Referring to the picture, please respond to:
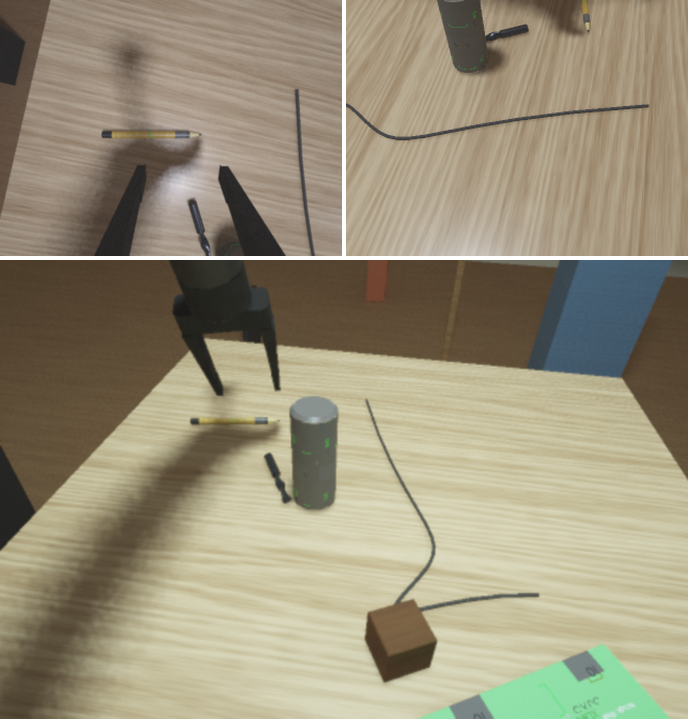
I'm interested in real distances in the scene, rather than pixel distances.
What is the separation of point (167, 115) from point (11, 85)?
1155 mm

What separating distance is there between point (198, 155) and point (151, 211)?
0.329 feet

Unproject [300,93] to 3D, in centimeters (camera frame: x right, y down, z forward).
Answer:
(19.1, -5.1, 27.5)

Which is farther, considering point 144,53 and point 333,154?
point 333,154

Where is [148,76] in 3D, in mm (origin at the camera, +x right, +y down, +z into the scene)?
(-31, -71, 256)

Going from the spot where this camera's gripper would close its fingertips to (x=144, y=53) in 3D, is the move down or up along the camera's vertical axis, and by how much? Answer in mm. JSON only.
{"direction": "up", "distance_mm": 145}

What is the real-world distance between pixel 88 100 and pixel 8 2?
124.2 centimetres

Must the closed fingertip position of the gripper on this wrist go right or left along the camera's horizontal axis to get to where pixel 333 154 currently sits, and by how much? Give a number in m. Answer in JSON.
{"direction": "right", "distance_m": 0.231}

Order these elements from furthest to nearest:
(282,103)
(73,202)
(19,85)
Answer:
(19,85) > (282,103) > (73,202)

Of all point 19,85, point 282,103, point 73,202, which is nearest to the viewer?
point 73,202

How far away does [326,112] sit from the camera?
10.99 inches

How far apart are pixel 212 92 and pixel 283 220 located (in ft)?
0.706

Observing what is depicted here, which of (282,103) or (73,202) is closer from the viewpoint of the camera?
(73,202)

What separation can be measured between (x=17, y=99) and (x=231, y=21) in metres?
1.183

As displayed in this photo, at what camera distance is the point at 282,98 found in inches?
10.75

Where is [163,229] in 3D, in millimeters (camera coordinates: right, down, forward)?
(-11, 141, 261)

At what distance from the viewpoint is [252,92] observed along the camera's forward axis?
0.269 metres

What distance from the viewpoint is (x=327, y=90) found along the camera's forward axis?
279 mm

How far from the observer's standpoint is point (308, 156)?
27.8cm

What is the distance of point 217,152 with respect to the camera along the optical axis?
26.6cm

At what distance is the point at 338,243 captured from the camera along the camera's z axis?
0.931 feet

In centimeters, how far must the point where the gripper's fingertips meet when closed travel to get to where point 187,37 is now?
18.5

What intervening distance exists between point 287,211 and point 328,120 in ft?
0.486

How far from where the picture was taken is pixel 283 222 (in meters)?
0.276

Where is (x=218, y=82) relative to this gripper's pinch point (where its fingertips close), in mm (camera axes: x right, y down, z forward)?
(56, -108, 80)

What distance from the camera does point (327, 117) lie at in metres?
0.279
